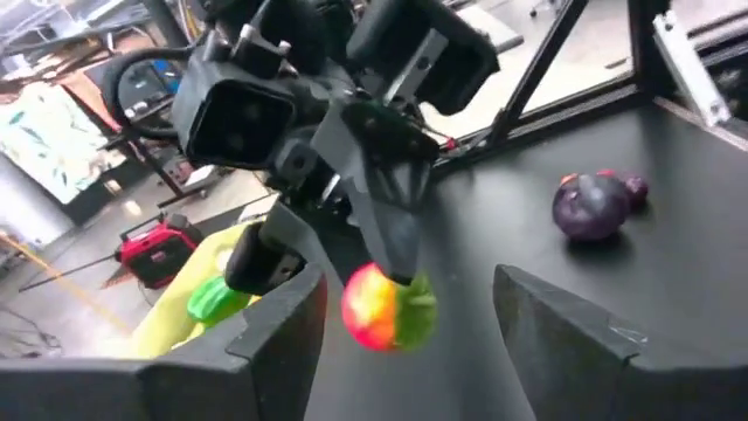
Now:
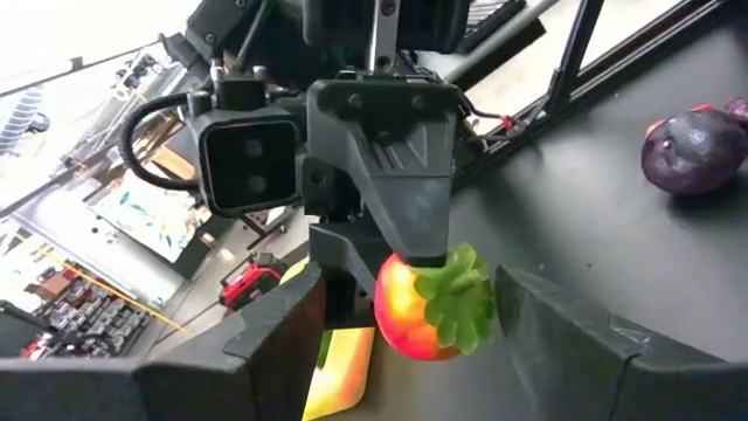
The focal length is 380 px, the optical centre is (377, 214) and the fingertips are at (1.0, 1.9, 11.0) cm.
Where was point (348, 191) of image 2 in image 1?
[318, 181]
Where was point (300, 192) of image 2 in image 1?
[278, 168]
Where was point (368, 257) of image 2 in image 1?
[329, 251]
